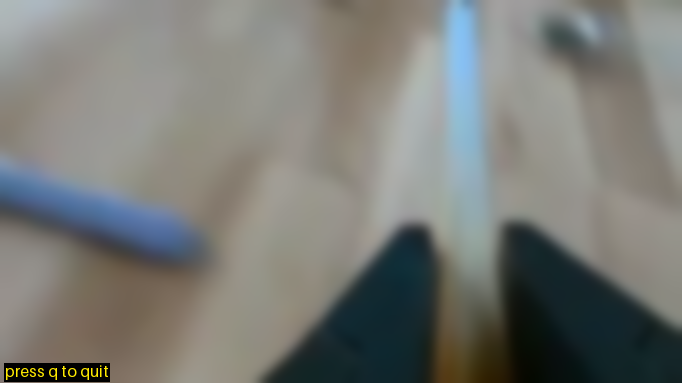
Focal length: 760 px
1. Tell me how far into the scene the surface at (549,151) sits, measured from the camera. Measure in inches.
13.5 inches
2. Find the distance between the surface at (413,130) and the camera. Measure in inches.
13.3 inches
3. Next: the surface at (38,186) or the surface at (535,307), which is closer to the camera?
the surface at (535,307)
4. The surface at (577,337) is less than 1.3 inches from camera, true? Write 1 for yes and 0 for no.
0
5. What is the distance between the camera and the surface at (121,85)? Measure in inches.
12.7 inches
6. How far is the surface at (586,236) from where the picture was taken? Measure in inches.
11.9 inches
